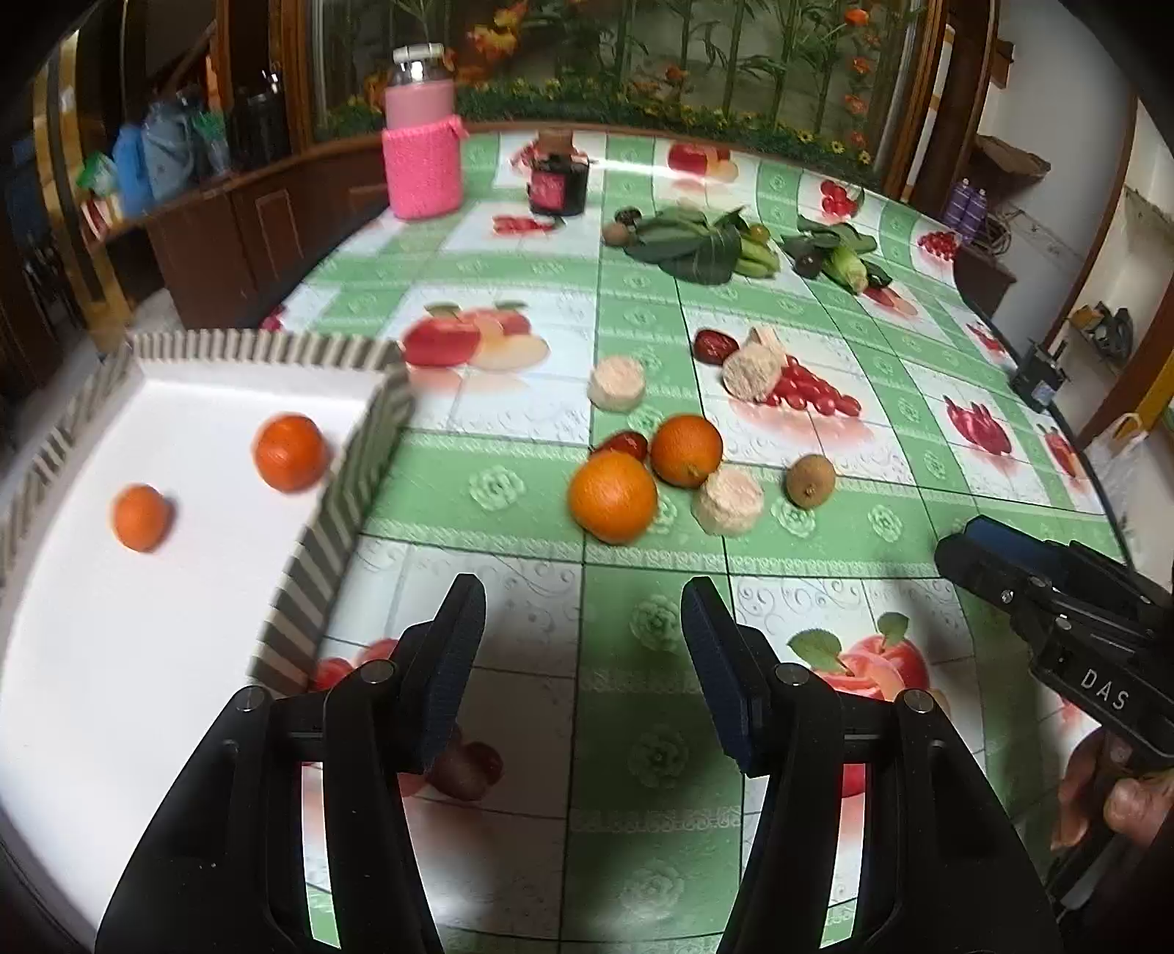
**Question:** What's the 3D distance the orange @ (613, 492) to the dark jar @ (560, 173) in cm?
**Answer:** 35.5 cm

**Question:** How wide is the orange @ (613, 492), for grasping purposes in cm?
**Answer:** 3.3 cm

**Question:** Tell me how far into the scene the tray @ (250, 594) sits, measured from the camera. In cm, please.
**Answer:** 13.7 cm

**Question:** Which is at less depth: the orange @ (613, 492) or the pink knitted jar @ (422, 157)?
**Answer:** the orange

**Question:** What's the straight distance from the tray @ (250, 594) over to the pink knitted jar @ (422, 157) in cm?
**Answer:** 39.4 cm

